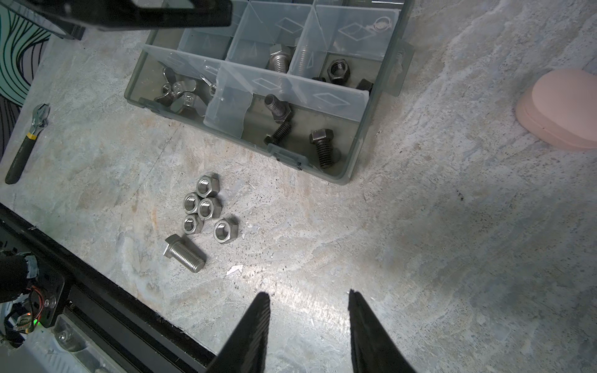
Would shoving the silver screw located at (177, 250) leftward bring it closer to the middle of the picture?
no
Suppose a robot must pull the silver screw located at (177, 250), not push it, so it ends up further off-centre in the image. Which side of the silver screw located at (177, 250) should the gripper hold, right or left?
left
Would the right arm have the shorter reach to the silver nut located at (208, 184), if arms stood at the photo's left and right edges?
no
